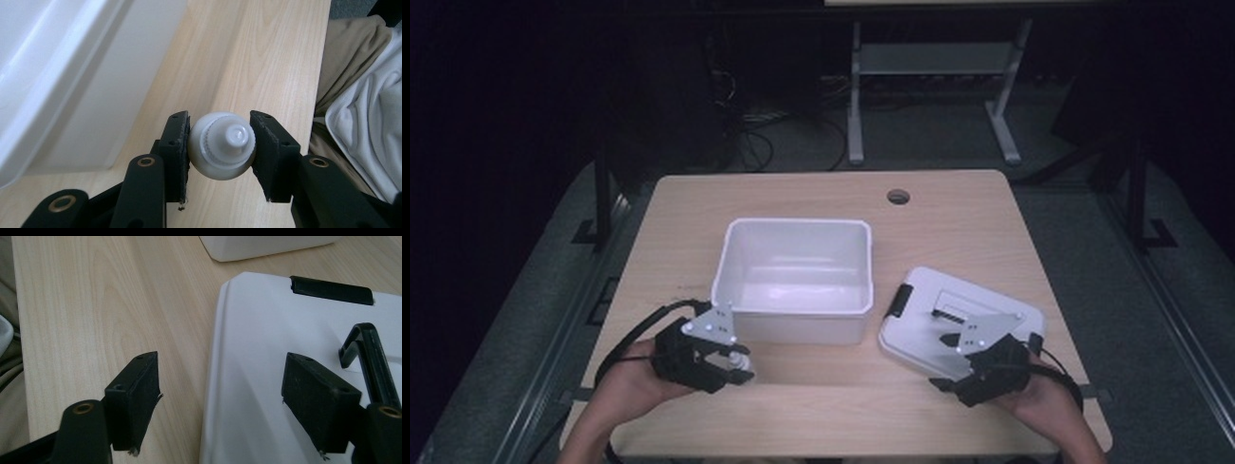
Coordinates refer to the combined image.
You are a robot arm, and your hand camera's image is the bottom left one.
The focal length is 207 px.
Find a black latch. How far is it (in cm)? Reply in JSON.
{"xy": [330, 289], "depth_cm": 16.4}
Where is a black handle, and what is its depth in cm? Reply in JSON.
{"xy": [368, 354], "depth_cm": 10.1}
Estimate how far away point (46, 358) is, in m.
0.149
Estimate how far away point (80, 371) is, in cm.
14.8
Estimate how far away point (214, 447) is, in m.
0.114
